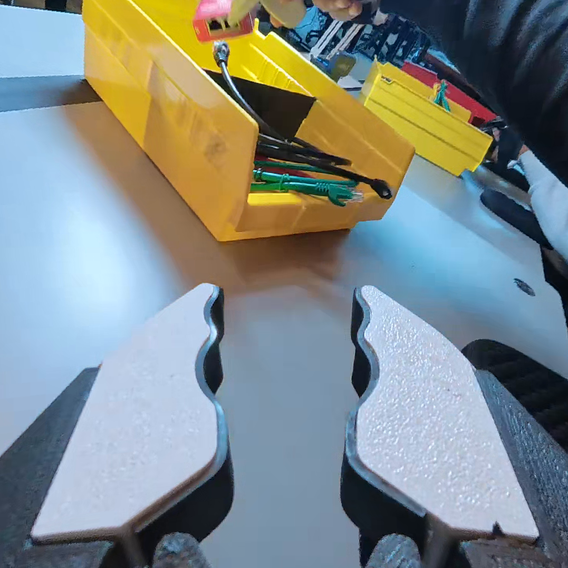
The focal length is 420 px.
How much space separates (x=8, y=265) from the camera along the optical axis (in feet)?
0.806

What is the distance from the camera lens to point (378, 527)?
0.069 m

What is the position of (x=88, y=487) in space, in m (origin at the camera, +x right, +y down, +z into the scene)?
(-0.031, 0.033, 0.065)

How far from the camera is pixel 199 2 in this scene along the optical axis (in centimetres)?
49.2

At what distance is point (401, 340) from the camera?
10.0cm

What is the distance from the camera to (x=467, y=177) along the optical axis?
3.104ft

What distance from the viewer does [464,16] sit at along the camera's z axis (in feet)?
1.260

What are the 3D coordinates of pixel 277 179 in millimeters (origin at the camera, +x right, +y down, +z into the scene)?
(-5, -83, 355)

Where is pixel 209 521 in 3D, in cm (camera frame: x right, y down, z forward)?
(-1.3, 4.2, 7.1)

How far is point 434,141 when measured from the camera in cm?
89.4

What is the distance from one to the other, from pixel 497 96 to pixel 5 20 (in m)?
0.508

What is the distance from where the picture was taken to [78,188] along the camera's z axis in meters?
0.325

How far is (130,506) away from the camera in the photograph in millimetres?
63
